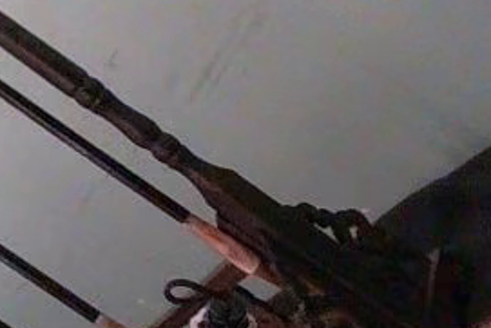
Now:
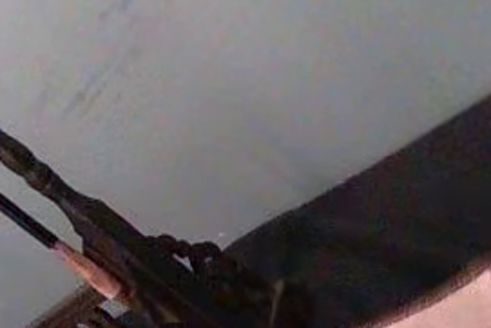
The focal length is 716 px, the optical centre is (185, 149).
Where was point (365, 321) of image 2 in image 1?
out of view
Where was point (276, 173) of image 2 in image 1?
[420, 137]
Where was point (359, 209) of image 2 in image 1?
out of view
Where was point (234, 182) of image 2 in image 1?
[374, 151]
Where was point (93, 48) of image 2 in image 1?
[214, 22]
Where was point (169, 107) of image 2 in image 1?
[298, 77]
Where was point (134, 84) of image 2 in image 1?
[260, 55]
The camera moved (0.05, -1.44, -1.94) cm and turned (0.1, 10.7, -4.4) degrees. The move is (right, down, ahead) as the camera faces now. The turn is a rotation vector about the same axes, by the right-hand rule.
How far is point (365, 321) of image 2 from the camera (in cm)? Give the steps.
Same point in image 1: out of view, so can't triangulate
Depth ≈ 33.5 cm
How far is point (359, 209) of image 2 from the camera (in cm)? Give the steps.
Same point in image 1: out of view, so can't triangulate
Depth ≈ 41.4 cm
